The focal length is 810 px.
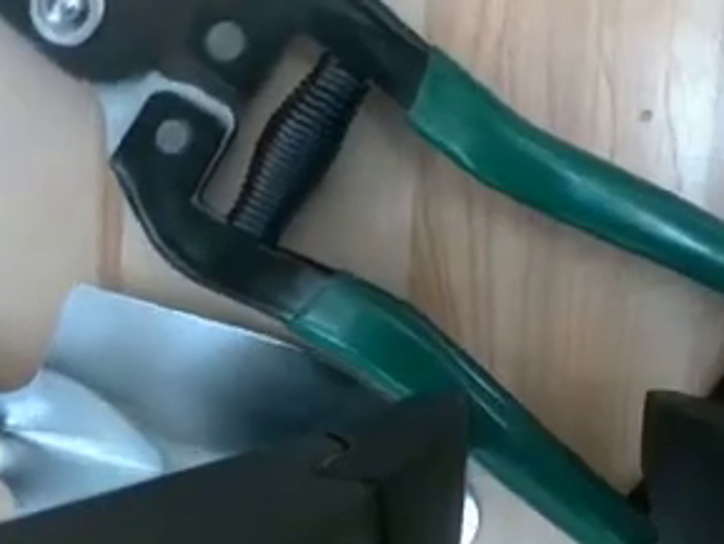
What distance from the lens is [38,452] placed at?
0.416 feet

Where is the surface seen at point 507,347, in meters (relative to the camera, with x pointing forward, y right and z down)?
(0.120, 0.022, 0.011)

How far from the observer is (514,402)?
0.115 metres

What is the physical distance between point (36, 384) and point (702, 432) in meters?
0.095

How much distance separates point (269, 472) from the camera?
66mm

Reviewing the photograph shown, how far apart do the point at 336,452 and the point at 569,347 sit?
57 mm

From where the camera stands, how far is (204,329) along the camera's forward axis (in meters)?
0.123

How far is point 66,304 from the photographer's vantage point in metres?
0.127

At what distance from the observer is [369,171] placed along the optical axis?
4.76 inches

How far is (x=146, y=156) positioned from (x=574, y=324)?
0.066 m

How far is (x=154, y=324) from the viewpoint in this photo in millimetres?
124

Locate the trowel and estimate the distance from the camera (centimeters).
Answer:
[56, 419], 12.6 centimeters

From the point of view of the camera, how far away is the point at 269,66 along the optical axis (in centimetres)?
11.8

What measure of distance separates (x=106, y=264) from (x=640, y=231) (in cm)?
7.8

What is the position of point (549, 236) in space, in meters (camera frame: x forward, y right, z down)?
(0.118, 0.028, -0.005)
